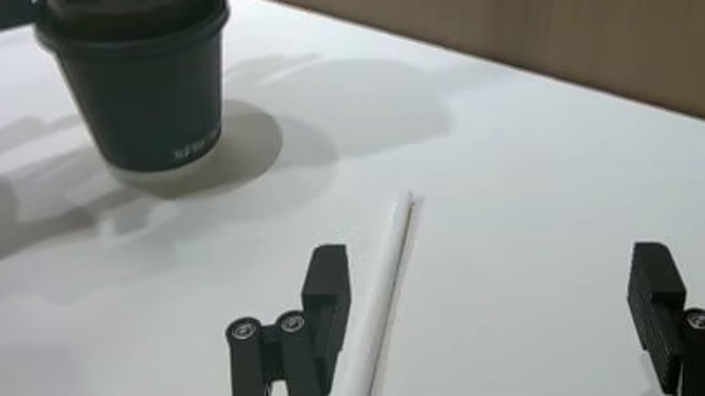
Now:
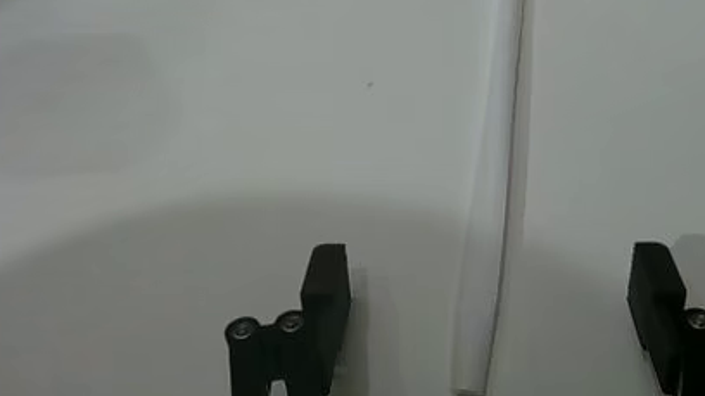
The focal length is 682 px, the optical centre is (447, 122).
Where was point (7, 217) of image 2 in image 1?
out of view
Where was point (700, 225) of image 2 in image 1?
out of view
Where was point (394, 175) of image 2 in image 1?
out of view
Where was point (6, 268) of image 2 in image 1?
out of view
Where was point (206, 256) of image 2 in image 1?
out of view
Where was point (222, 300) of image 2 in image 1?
out of view
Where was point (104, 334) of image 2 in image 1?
out of view
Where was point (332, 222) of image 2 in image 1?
out of view
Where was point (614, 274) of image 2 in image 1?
out of view
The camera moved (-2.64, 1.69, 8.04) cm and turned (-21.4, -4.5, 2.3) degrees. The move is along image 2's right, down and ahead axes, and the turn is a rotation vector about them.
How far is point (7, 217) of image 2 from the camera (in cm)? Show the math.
Same point in image 1: out of view, so can't triangulate
Estimated depth ≈ 19.7 cm
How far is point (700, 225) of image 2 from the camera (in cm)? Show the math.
Same point in image 1: out of view, so can't triangulate
Estimated depth ≈ 19.5 cm
